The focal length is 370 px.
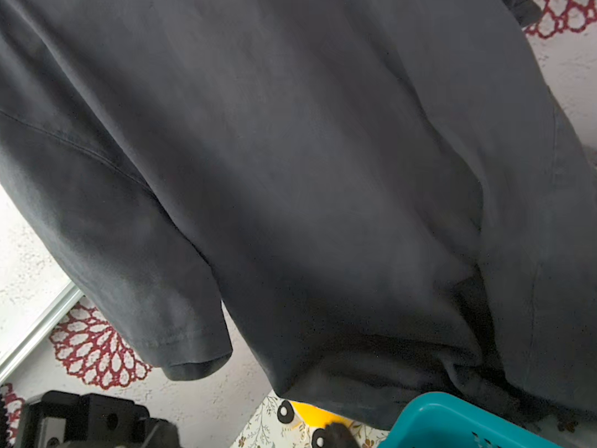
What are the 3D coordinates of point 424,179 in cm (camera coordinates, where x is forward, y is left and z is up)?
(35.2, -11.0, 3.7)

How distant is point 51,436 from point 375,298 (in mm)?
282

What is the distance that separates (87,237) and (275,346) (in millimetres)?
188

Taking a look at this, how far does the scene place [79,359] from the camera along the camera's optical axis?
1.871 feet

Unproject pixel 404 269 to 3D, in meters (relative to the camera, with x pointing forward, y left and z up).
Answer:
(0.339, -0.089, -0.037)

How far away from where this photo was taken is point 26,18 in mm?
225

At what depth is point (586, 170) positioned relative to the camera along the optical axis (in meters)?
0.344

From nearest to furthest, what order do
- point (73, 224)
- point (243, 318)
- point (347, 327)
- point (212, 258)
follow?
point (73, 224)
point (212, 258)
point (243, 318)
point (347, 327)

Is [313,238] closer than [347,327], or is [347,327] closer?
[313,238]

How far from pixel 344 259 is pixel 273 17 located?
0.190m

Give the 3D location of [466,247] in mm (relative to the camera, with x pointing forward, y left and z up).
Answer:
(383, -158, -22)

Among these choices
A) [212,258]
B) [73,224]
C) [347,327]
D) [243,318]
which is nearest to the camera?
[73,224]

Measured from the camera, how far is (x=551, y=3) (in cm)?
47.8

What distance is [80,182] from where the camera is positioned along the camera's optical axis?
244mm

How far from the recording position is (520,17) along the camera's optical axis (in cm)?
35.8

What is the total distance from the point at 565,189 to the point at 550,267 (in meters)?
0.067

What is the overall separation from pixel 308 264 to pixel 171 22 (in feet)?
0.694

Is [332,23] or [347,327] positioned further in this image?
[347,327]

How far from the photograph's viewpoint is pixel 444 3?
0.998ft

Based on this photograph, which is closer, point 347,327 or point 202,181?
point 202,181

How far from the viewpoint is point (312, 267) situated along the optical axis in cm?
34.4

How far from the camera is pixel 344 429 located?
0.089 meters

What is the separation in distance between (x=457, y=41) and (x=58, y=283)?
0.602 metres
